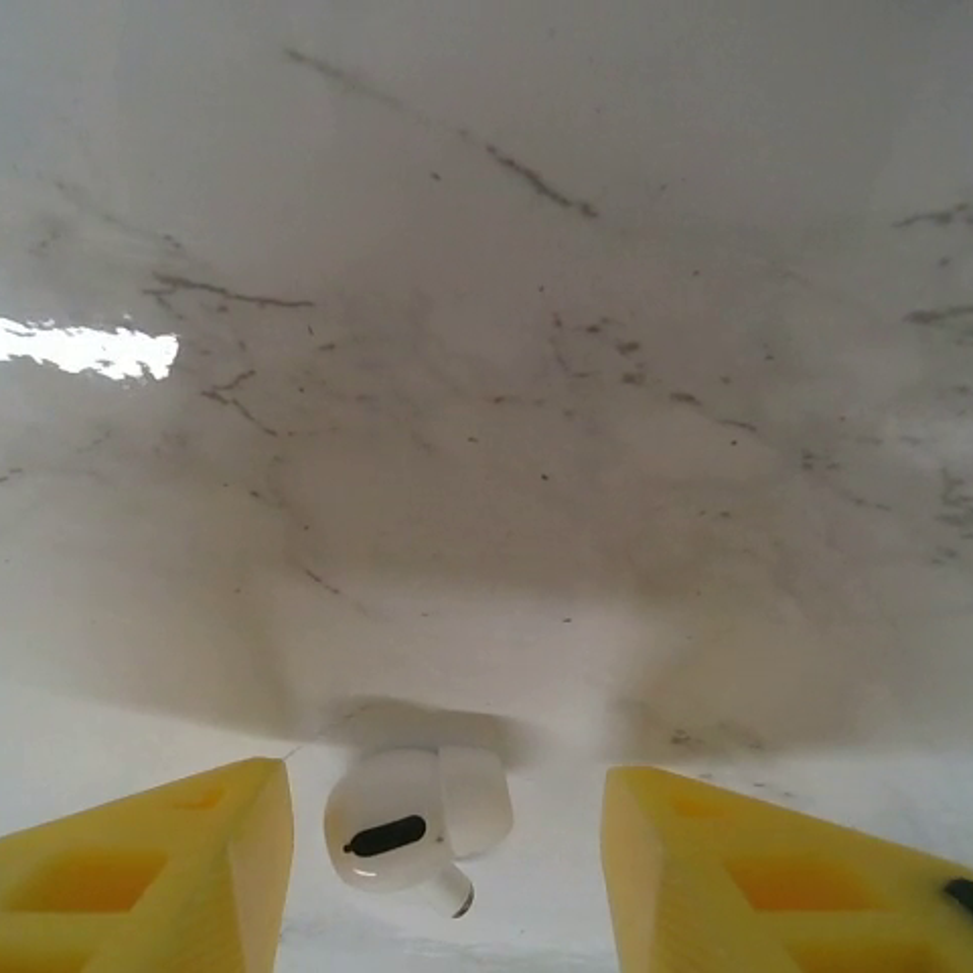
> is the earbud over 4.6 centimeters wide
no
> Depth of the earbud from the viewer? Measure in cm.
The range from the camera to the earbud is 9.1 centimeters.
